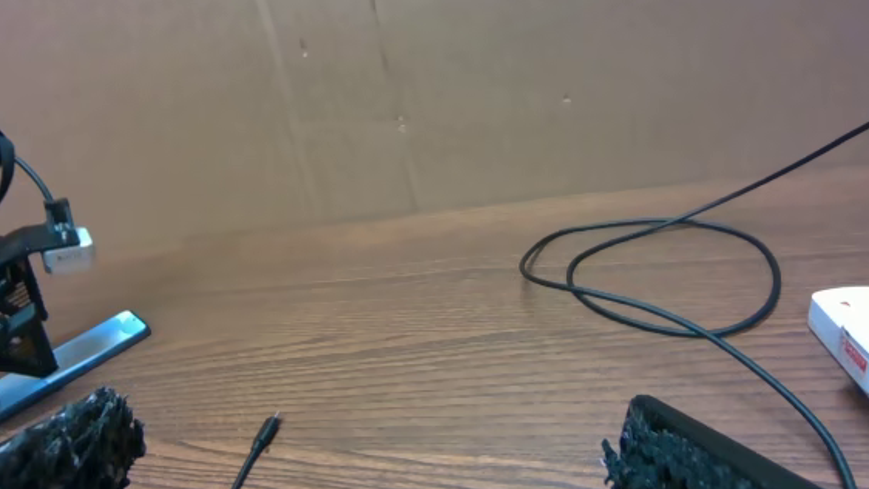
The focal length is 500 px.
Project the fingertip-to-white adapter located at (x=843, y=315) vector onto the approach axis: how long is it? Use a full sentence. Projected onto the approach axis, the distance from the fingertips to the white adapter located at (x=843, y=315) comes to 0.171 meters.
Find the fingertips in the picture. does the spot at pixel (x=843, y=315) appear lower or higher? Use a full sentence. In the picture, the spot at pixel (x=843, y=315) appears higher than the fingertips.
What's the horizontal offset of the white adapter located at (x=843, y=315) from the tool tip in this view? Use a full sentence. The horizontal offset in the image from the tool tip to the white adapter located at (x=843, y=315) is 0.265 meters right.
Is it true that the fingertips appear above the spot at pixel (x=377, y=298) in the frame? No.
